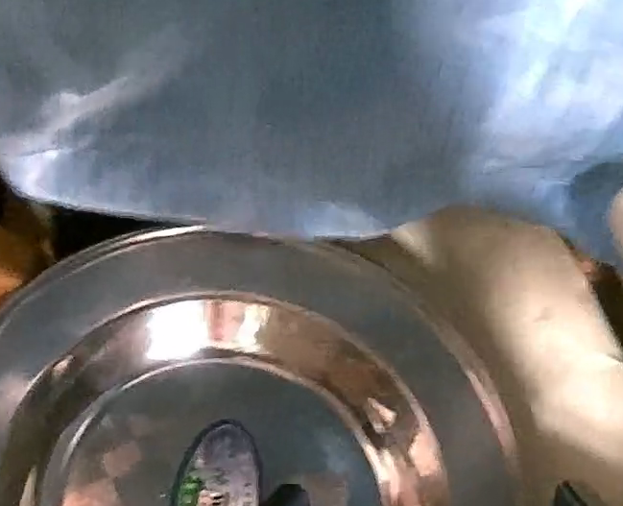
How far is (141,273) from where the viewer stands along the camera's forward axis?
7.34 inches

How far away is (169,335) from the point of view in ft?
0.623

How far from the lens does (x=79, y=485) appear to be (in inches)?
7.14

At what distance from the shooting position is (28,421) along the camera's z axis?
0.598ft

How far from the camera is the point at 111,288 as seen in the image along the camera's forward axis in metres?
0.188

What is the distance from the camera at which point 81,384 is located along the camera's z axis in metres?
0.187

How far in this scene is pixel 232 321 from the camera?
0.189 metres
